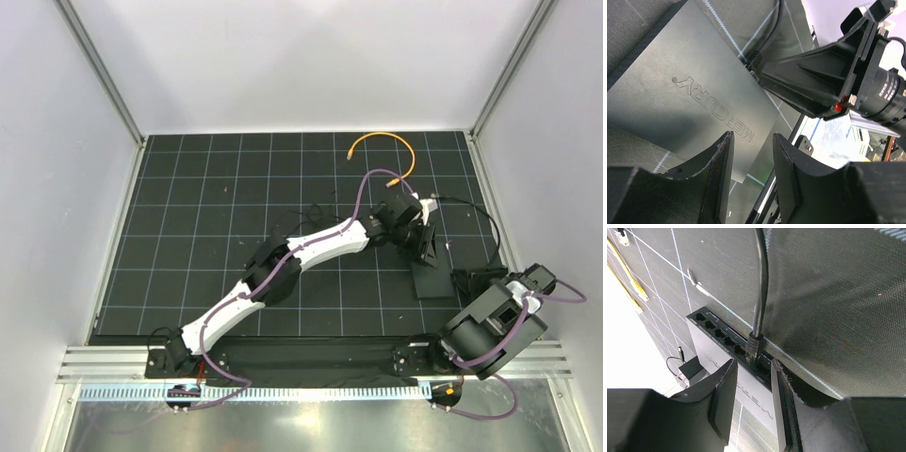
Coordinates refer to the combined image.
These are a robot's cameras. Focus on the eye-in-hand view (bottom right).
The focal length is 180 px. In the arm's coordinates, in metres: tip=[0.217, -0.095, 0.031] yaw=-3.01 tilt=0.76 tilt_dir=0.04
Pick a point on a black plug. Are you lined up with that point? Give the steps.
Black plug: at (754, 347)
Where the gripper would land if it went straight down: (764, 353)
Gap right in the picture ≈ -0.006 m
Gap up in the picture ≈ 0.007 m
Picture right, in the arm's axes = (cos(yaw), sin(yaw)) = (cos(-3.01), sin(-3.01)) = (-0.991, -0.131)
Picture up, in the arm's axes = (-sin(yaw), cos(yaw)) = (0.131, -0.991)
Move = gap right × picture right + gap up × picture up = -0.006 × (-0.991, -0.131) + 0.007 × (0.131, -0.991) = (0.007, -0.006) m
Goal = tip + move = (0.217, -0.095) + (0.007, -0.006) = (0.224, -0.101) m
Length of the move = √(0.007² + (-0.006)²) = 0.009 m
Lined up (within 0.02 m)? 0.009 < 0.02, so yes
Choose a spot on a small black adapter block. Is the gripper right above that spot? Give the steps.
Small black adapter block: at (691, 368)
Where the gripper would land if it went straight down: (764, 353)
Gap right in the picture ≈ -0.161 m
Gap up in the picture ≈ -0.168 m
Picture right, in the arm's axes = (cos(yaw), sin(yaw)) = (cos(-3.01), sin(-3.01)) = (-0.991, -0.131)
Picture up, in the arm's axes = (-sin(yaw), cos(yaw)) = (0.131, -0.991)
Move = gap right × picture right + gap up × picture up = -0.161 × (-0.991, -0.131) + (-0.168) × (0.131, -0.991) = (0.138, 0.188) m
Goal = tip + move = (0.217, -0.095) + (0.138, 0.188) = (0.355, 0.093) m
Length of the move = √(0.138² + 0.188²) = 0.233 m
Lined up (within 0.02 m)? 0.233 ≥ 0.02, so no
